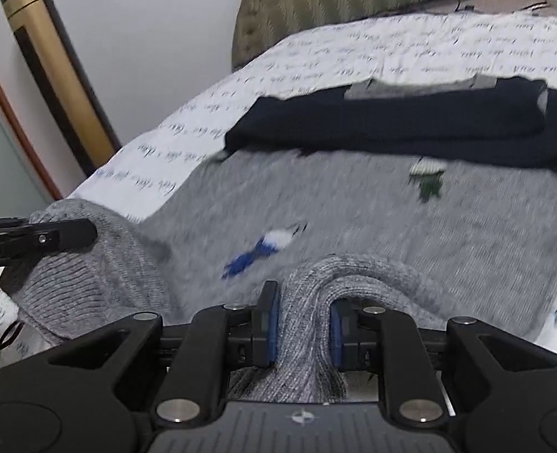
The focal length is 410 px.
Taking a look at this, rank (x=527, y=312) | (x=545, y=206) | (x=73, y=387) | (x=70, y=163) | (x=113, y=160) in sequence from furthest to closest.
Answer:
(x=70, y=163)
(x=113, y=160)
(x=545, y=206)
(x=527, y=312)
(x=73, y=387)

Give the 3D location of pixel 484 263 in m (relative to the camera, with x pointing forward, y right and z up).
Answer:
(0.256, 0.139, -0.027)

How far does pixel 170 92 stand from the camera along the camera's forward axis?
1181 mm

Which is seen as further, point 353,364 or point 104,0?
point 104,0

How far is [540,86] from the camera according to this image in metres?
0.34

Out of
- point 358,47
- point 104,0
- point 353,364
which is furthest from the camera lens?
point 104,0

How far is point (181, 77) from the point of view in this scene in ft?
3.80

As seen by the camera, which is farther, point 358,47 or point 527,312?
point 358,47

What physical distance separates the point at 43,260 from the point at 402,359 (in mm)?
232

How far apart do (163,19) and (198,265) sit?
966mm

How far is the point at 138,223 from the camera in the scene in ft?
1.53

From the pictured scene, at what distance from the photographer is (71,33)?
3.361ft

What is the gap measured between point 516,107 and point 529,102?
0.62 inches

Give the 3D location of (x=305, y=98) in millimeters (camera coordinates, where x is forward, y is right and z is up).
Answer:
(580, 38, 186)

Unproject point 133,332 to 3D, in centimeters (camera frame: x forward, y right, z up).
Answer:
(8.4, -3.1, -2.3)

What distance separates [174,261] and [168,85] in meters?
0.94

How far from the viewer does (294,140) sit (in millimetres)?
462

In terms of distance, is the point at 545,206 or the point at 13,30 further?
the point at 13,30

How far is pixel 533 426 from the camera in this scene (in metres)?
0.05

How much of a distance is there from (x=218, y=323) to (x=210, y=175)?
0.41 m

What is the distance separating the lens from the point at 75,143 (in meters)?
0.98

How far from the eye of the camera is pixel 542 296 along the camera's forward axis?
21.7 centimetres

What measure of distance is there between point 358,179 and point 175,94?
3.144ft
